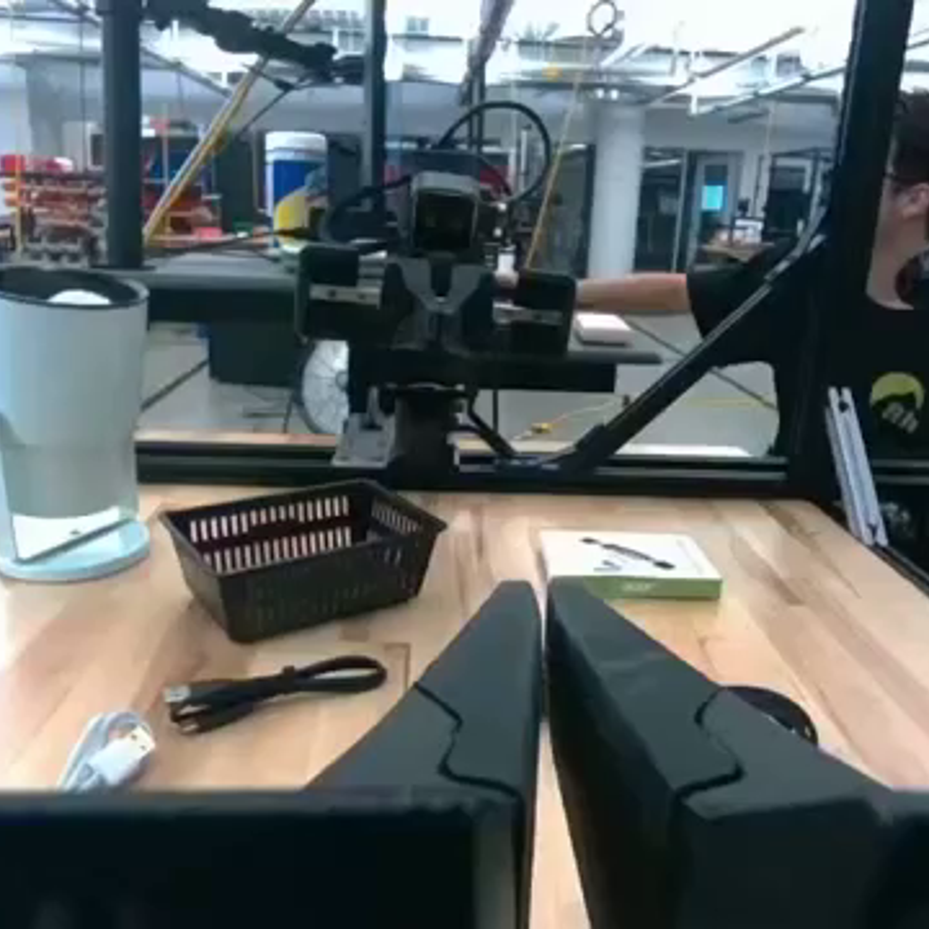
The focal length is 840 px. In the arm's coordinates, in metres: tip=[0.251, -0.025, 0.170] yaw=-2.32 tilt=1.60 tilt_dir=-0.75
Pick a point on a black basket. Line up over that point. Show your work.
Black basket: at (300, 576)
Where the gripper would land: below the image
Offset right in the image ≈ -0.091 m
Offset up in the image ≈ 0.303 m
Image right, in the arm's axes = (cos(yaw), sin(yaw)) = (cos(-2.32), sin(-2.32)) = (-0.681, -0.732)
Image up, in the arm's axes = (-sin(yaw), cos(yaw)) = (0.732, -0.681)
Move = offset right × image right + offset up × image up = -0.091 × (-0.681, -0.732) + 0.303 × (0.732, -0.681) = (0.284, -0.140) m
Goal = tip + move = (0.251, -0.025) + (0.284, -0.140) = (0.535, -0.165) m
Length of the move = √(0.284² + (-0.140)²) = 0.317 m
Already lined up (within 0.02 m)? 0.317 ≥ 0.02, so no
